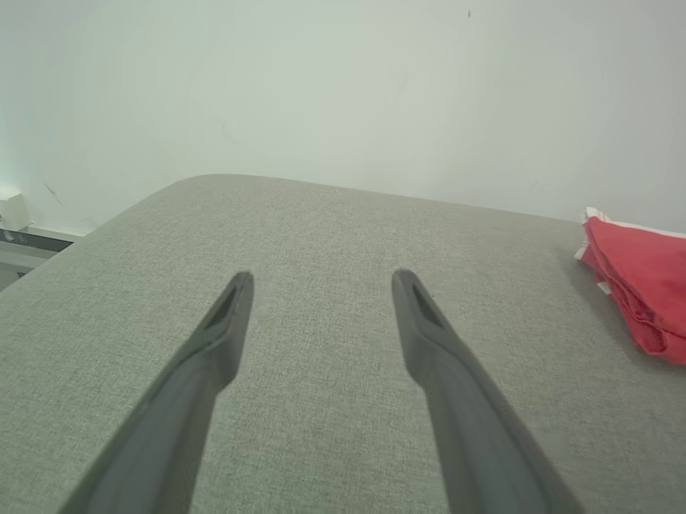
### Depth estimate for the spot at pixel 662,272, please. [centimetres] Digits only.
27.7

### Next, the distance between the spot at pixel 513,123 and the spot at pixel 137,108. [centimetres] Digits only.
70.6

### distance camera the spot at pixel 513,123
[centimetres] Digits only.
60.6

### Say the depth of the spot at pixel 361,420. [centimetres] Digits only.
20.1

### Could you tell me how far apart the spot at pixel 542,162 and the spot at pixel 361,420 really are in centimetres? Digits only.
60.7

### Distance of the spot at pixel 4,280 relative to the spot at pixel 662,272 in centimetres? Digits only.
117.4

